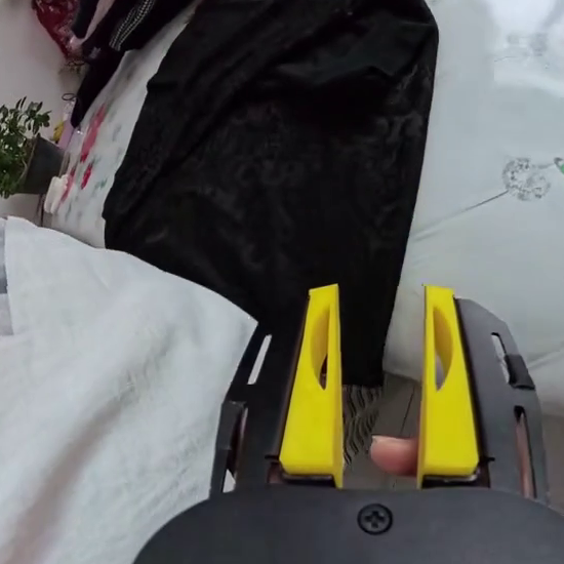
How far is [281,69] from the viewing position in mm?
256

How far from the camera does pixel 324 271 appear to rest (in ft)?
0.687

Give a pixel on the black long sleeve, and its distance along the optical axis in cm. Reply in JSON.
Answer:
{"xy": [281, 112], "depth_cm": 25.1}

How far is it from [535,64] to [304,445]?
275 mm

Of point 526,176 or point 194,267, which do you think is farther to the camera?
point 194,267

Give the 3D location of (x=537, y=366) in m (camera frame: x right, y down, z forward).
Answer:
(0.149, 0.051, 0.119)

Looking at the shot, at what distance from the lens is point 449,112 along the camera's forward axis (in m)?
0.161

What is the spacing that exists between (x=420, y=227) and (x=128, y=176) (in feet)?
1.499

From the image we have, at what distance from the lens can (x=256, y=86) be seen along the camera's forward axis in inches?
10.87

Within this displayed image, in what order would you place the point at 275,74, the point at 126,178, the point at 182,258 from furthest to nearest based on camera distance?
the point at 126,178, the point at 182,258, the point at 275,74

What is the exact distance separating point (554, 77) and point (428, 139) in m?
0.116

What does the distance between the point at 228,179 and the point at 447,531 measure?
0.300 m

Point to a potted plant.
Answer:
(10,148)

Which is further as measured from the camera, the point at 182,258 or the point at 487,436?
the point at 182,258

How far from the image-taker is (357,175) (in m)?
0.198

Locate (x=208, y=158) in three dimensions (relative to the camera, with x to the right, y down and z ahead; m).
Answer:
(-0.086, -0.135, 0.307)

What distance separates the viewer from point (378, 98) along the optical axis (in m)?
0.193

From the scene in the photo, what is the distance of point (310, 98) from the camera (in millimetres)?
232

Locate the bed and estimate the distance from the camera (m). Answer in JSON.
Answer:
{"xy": [538, 102], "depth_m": 0.121}

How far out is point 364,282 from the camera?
18.8 cm
